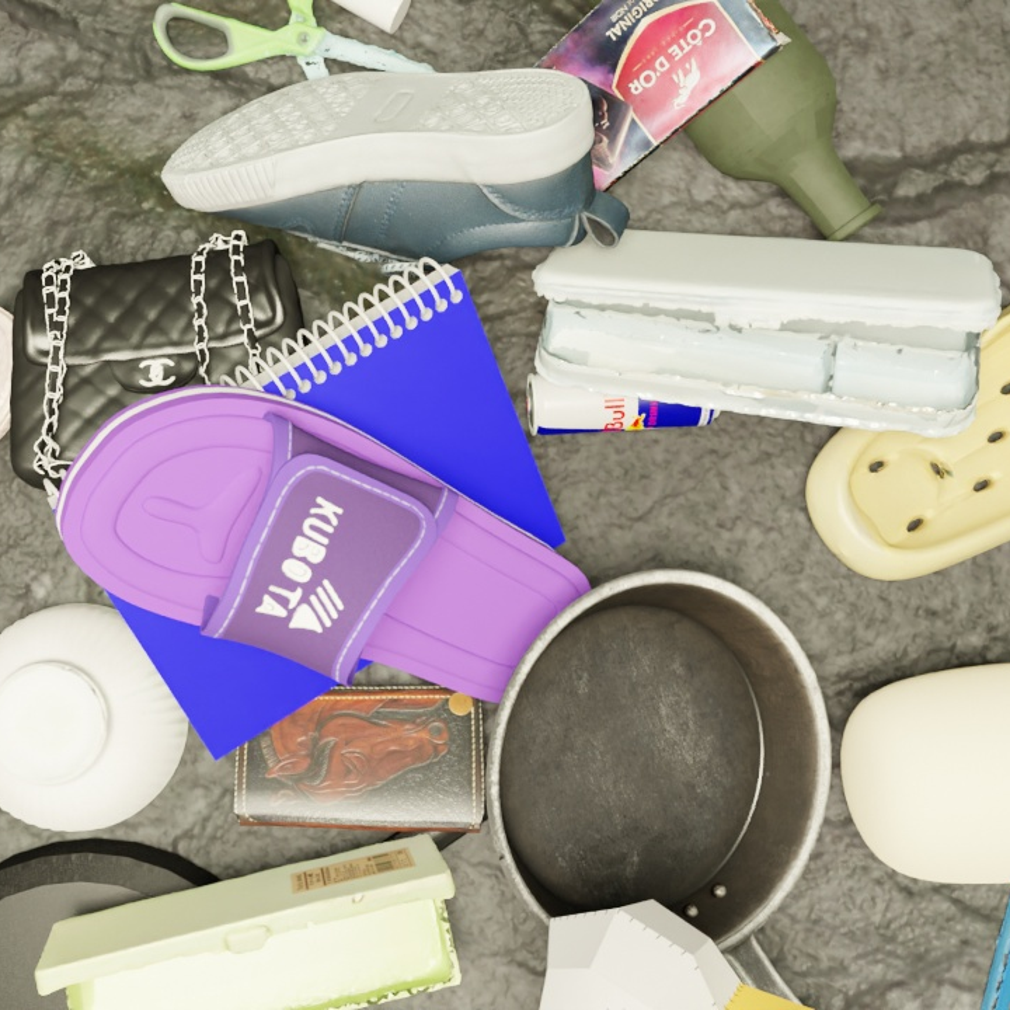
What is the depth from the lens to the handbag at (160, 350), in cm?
63.4
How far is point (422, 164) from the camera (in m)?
0.600
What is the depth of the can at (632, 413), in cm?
65.8
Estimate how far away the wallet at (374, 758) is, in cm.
64.8
